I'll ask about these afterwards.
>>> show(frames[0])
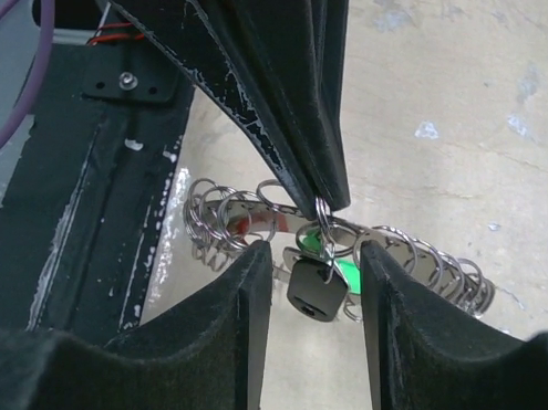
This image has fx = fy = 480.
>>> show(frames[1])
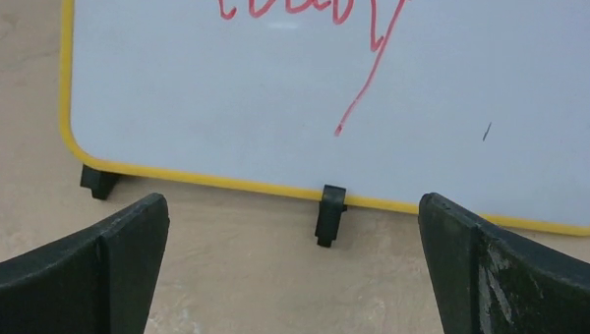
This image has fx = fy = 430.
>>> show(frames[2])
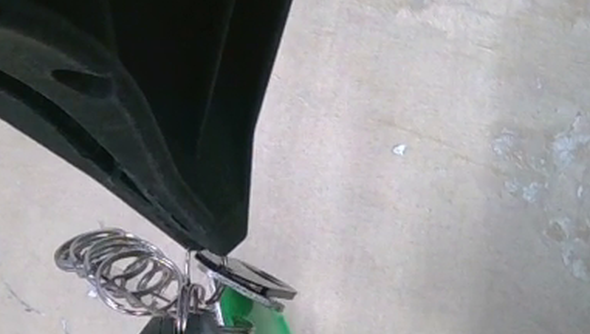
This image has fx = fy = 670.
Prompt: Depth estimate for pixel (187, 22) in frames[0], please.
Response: 111 millimetres

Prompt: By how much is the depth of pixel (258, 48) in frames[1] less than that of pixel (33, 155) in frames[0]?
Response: 120 millimetres

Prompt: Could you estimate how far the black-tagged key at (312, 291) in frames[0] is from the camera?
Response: 185 millimetres

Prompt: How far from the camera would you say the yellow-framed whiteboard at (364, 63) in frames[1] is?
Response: 237 millimetres

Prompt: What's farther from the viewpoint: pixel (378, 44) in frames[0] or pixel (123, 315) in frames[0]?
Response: pixel (378, 44) in frames[0]

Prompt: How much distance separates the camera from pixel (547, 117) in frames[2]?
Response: 307 millimetres

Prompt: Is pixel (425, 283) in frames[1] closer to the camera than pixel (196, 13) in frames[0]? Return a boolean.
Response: false

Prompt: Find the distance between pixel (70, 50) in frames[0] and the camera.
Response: 387 millimetres

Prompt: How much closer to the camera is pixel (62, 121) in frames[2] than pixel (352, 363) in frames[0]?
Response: 180 millimetres

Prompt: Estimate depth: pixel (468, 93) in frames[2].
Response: 318 millimetres

